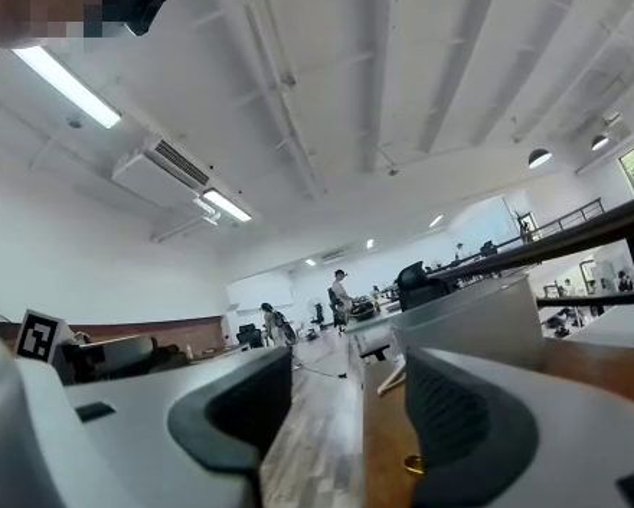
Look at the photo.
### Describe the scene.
This is a wide, tilted view of a bright indoor workspace with white walls and a white beamed ceiling. Two gripper jaws with dark pads frame the foreground, with a wooden surface near the right one. Further back, people stand near desks and equipment, and a black-and-white square marker is at the left.

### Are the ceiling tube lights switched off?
No, they're lit

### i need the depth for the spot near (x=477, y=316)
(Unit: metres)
Approx. 0.37 m.

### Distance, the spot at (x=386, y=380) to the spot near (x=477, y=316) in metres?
Approx. 0.48 m.

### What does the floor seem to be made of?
Wood or wood-look planks

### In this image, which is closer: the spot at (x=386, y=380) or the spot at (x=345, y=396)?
The spot at (x=386, y=380).

